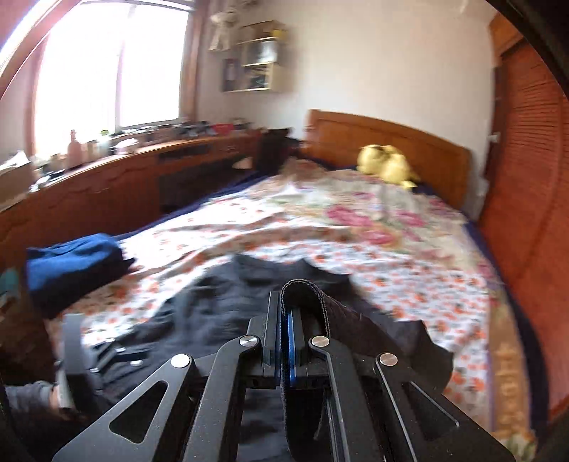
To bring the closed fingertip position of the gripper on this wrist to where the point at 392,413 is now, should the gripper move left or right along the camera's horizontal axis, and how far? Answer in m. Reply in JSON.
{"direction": "right", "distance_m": 0.032}

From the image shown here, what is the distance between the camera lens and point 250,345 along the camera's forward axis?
76 mm

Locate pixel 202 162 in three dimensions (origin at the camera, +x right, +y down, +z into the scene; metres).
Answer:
(-0.567, -0.558, 1.425)

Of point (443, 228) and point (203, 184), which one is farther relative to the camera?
point (203, 184)

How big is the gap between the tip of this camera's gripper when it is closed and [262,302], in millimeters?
327

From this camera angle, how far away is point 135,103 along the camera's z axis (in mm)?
1154

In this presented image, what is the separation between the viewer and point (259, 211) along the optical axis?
0.827m

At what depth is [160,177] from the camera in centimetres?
114.4

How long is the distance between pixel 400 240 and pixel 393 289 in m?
0.308

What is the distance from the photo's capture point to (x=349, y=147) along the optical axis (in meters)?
1.532

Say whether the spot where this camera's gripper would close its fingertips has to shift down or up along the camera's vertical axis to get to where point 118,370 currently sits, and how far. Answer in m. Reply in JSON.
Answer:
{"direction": "down", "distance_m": 0.169}

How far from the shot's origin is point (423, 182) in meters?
1.339

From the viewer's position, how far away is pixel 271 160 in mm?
1477

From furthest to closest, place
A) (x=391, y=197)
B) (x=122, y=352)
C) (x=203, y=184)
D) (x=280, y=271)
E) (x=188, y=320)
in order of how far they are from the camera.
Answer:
(x=203, y=184)
(x=391, y=197)
(x=280, y=271)
(x=188, y=320)
(x=122, y=352)

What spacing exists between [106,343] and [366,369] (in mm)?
423

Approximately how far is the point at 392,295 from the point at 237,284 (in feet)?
1.247

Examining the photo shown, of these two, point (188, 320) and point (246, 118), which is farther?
point (246, 118)

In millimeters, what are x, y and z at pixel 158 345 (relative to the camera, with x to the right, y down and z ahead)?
(-218, 183, 308)

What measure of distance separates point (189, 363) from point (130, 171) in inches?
49.30

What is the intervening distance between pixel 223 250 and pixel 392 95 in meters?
1.695

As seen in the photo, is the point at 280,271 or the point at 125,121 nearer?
the point at 280,271

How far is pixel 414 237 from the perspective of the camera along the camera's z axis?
785 mm

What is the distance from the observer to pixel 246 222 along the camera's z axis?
2.240 feet

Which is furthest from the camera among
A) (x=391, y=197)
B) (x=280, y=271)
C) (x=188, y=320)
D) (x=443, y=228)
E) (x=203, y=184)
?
(x=203, y=184)

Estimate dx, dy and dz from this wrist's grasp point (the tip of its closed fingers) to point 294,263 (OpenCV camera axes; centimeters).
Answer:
(3.1, 2.1, 43.5)

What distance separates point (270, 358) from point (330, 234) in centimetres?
68.0

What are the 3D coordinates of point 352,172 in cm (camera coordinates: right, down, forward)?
(46.1, -44.7, 133.8)
